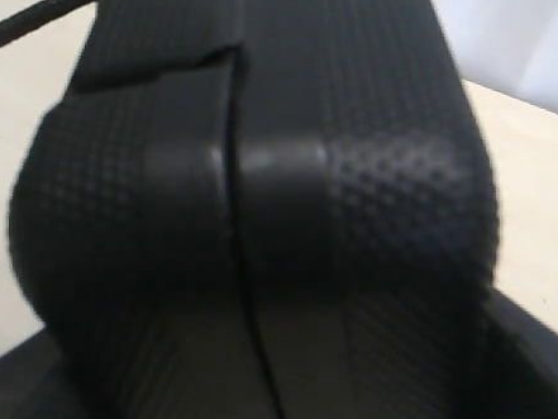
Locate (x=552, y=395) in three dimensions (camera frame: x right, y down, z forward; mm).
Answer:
(33, 22, 78)

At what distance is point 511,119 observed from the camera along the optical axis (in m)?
0.43

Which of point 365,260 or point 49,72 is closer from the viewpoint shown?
point 365,260

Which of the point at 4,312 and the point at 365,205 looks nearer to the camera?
the point at 365,205

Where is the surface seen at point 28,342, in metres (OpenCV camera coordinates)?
(-0.036, 0.019, 0.090)

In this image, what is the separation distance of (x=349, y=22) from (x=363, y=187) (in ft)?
0.08

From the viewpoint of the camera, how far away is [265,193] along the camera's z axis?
6.1cm

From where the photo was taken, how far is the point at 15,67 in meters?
0.42

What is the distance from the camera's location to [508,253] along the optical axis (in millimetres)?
345

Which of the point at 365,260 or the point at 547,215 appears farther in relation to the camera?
the point at 547,215

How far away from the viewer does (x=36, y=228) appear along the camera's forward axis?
2.49 inches

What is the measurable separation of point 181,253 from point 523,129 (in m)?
0.41

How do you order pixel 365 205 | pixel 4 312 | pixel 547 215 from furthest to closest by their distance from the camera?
pixel 547 215 > pixel 4 312 > pixel 365 205

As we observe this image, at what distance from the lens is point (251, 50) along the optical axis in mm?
72

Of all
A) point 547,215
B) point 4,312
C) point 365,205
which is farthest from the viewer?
point 547,215

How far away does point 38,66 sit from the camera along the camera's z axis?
423mm

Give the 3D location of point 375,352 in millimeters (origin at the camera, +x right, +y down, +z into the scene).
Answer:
(11, 16, 73)

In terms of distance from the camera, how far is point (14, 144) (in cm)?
36.8

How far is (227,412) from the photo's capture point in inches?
3.32

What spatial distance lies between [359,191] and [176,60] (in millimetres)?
28
